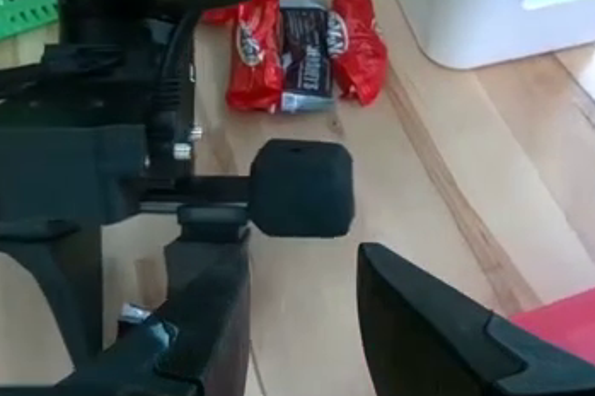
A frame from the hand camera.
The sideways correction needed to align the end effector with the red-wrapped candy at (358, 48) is 0.04 metres right.
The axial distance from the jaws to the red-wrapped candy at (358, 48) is 0.23 metres.
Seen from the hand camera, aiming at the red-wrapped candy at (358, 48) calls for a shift up.
